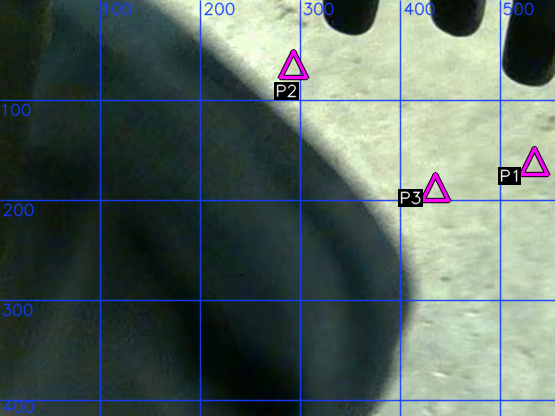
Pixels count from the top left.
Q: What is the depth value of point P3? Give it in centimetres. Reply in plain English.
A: 53.2 centimetres from the camera.
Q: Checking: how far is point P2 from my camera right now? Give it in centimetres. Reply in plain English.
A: 56.1 centimetres from the camera.
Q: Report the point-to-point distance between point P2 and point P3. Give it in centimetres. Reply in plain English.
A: Best guess: 15.7 centimetres.
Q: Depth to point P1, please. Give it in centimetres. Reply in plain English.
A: Roughly 50.4 centimetres from the viewpoint.
